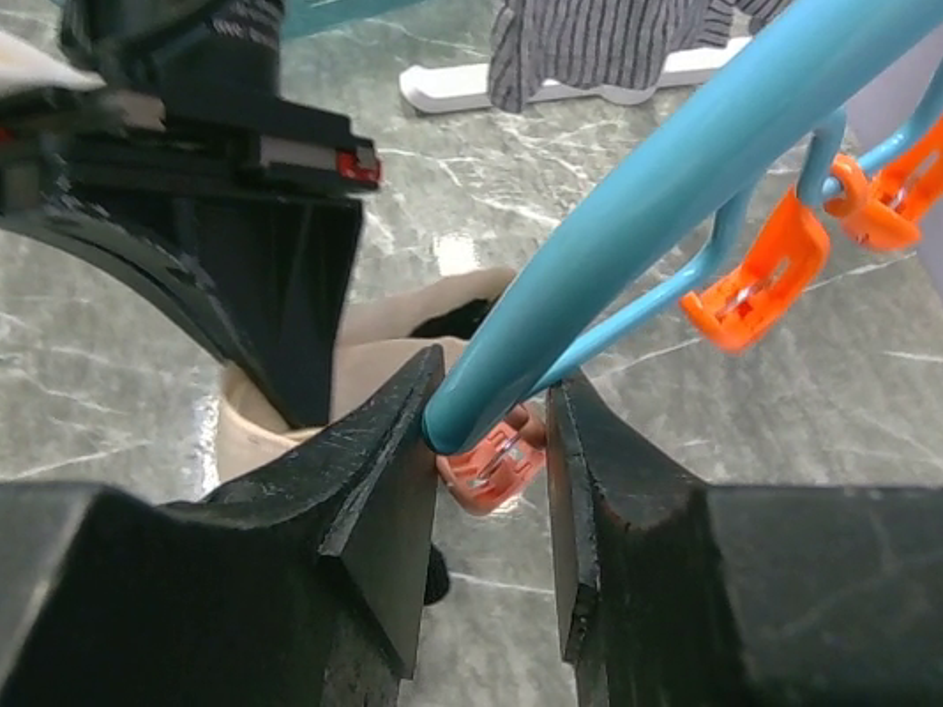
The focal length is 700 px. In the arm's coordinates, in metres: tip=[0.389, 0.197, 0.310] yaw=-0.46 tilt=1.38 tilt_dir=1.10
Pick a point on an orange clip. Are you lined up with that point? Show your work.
Orange clip: at (746, 301)
Going straight down, the gripper lands at: (479, 552)
Offset right in the image ≈ 0.060 m
Offset up in the image ≈ 0.019 m
Image right, in the arm's axes = (cos(yaw), sin(yaw)) = (cos(-0.46), sin(-0.46)) = (0.896, -0.444)
Image up, in the arm's axes = (-sin(yaw), cos(yaw)) = (0.444, 0.896)
Move = offset right × image right + offset up × image up = 0.060 × (0.896, -0.444) + 0.019 × (0.444, 0.896) = (0.062, -0.010) m
Target = tip + move = (0.389, 0.197) + (0.062, -0.010) = (0.451, 0.187) m
Length of the move = √(0.062² + (-0.010)²) = 0.063 m
Lined up (within 0.02 m)? 0.063 ≥ 0.02, so no
